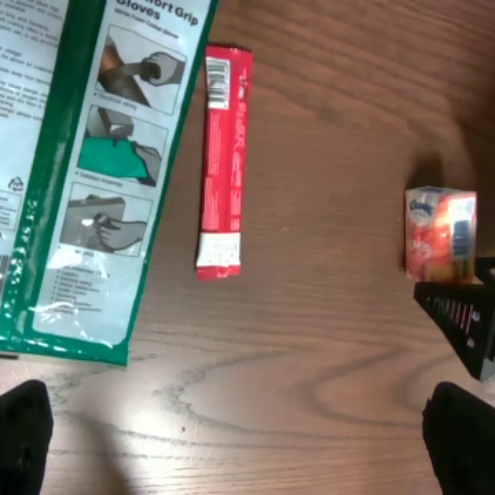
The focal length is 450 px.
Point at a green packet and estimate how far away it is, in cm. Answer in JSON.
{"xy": [73, 69], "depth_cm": 25.9}
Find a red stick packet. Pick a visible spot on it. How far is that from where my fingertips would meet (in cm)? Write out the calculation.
Where the fingertips would meet: pixel (230, 406), depth ≈ 9.5 cm
Red stick packet: pixel (228, 59), depth ≈ 29.3 cm
Ahead = object depth - fingertip depth = 29.3 - 9.5 = 19.8 cm
Right of the fingertips ≈ -0.3 cm
Down from the fingertips ≈ -15.8 cm
Straight-line distance = sqrt(ahead^2 + right^2 + down^2) = sqrt(19.8^2 + (-0.3)^2 + (-15.8)^2) = 25.3 cm
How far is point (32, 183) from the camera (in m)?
0.264
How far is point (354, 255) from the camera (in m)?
0.360
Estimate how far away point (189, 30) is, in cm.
27.8
